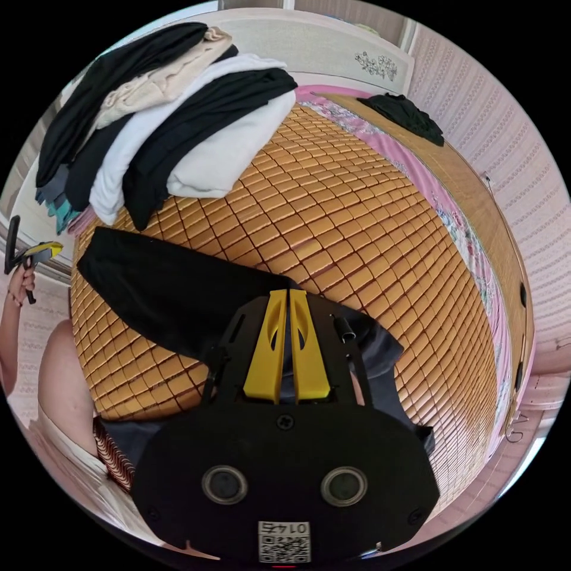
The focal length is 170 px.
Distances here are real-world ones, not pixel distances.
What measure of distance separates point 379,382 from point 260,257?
0.240 metres

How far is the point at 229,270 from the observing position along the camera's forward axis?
21.2 cm

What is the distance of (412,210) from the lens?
0.265m

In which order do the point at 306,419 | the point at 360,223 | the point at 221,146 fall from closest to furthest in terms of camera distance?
the point at 306,419 < the point at 221,146 < the point at 360,223

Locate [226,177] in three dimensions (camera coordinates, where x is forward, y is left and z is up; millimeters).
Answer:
(201, 85, 165)

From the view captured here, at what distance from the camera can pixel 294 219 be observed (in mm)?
237

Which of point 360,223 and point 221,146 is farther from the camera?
point 360,223

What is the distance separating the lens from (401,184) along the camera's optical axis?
27.7 cm

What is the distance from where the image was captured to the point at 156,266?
0.675 ft

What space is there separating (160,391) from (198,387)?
6.6 cm

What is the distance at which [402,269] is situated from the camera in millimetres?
231

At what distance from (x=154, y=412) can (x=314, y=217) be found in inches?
15.17

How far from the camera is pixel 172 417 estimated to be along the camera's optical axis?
166 millimetres

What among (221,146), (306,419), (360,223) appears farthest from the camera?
(360,223)

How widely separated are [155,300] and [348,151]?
48.9 cm

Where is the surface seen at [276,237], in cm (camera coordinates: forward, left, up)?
(22.9, 1.2, 7.7)

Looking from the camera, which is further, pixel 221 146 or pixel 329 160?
pixel 329 160

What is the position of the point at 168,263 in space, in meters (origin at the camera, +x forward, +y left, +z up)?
(0.208, 0.170, 0.041)

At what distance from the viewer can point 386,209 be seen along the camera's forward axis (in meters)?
0.257

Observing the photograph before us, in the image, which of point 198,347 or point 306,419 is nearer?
point 306,419

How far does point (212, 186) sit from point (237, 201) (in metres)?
0.052

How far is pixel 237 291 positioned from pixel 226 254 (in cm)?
5.6

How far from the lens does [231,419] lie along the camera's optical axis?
4.4 cm
